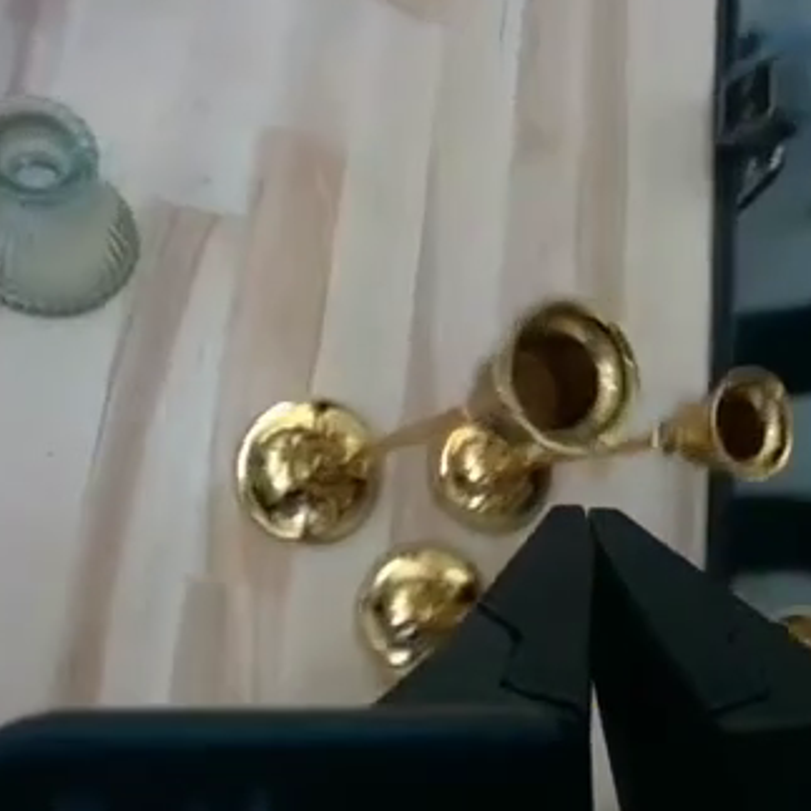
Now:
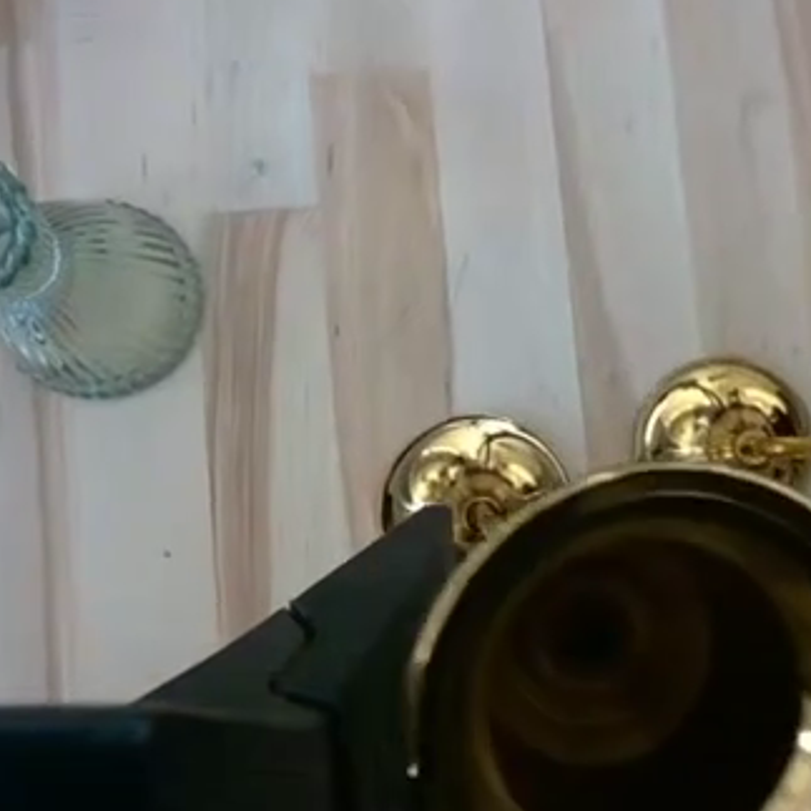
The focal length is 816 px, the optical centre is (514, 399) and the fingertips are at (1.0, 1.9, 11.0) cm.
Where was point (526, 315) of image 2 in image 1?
[376, 340]
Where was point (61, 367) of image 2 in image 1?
[10, 278]
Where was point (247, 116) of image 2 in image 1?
[203, 141]
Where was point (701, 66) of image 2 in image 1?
[529, 205]
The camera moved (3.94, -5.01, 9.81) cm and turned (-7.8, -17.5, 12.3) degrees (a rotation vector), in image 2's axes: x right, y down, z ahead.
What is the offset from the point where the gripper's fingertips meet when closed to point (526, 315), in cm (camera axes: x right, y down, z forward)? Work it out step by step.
Match in image 1: (376, 340)
Lens distortion: small
Corrected for the turn = (376, 340) rotated by (7.8, 17.5, -12.3) degrees = (604, 232)
Parallax in y = 232 - 315 = -83 px
Pixels from centre = 232 - 399 = -167 px
Depth = (focal length * move down - pixels from centre * move ahead) / parallax = (816 * (-5.01) - (-167) * 9.81) / (-83) = (-4088.16 - (-1638.27)) / (-83) = -2449.89 / (-83) = 29.5 cm
Right of the camera = (x - centre x) * depth / focal length = (526 - 514) * 29.5 / 816 = 0.4 cm
Down from the camera = (y - centre y) * depth / focal length = (315 - 399) * 29.5 / 816 = -3.0 cm
Offset = (right, down, depth) - fingertips = (0.4, -3.0, 29.5) - (1.0, 1.9, 11.0) = (-0.6, -4.9, 18.5) cm
Between the fingers? no
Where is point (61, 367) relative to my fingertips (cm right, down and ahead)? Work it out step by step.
Match in image 1: (10, 278)
Lens distortion: small
Corrected for the turn = (10, 278) rotated by (7.8, 17.5, -12.3) degrees = (277, 259)
Parallax in x = 277 - 61 = 216 px
Pixels from centre = 277 - 514 = -237 px
Depth = (focal length * move right - pixels from centre * move ahead) / parallax = (816 * 3.94 - (-237) * 9.81) / 216 = (3215.04 - (-2324.97)) / 216 = 5540.01 / 216 = 25.6 cm
Right of the camera = (x - centre x) * depth / focal length = (61 - 514) * 25.6 / 816 = -14.2 cm
Down from the camera = (y - centre y) * depth / focal length = (367 - 399) * 25.6 / 816 = -1.0 cm
Offset = (right, down, depth) - fingertips = (-14.2, -1.0, 25.6) - (1.0, 1.9, 11.0) = (-15.2, -2.9, 14.6) cm
Between the fingers? no
